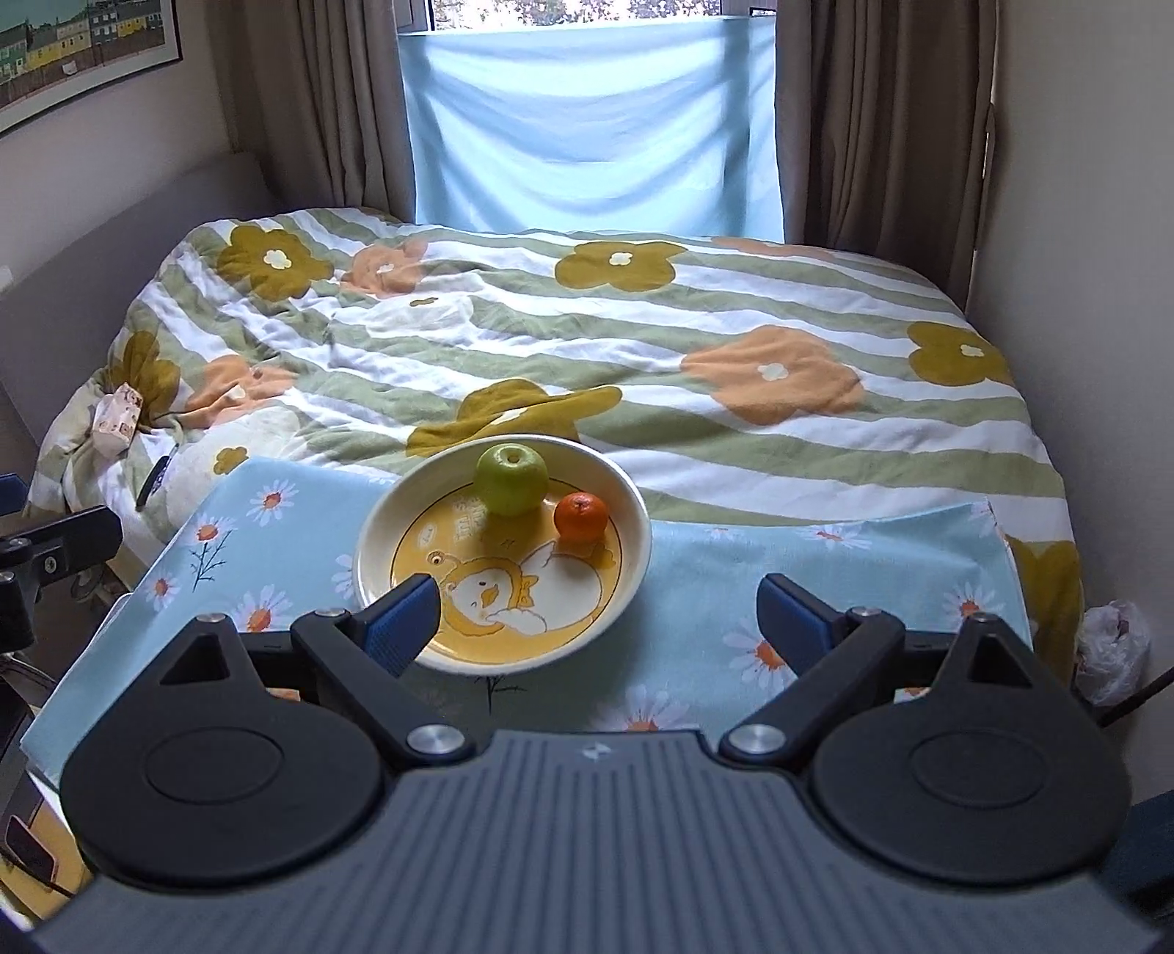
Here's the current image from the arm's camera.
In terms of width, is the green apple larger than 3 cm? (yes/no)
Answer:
Yes
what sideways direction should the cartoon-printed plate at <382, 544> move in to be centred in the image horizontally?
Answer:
Right
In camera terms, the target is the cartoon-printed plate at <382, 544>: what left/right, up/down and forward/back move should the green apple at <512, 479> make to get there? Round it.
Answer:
Left by 10 cm, down by 5 cm and back by 1 cm
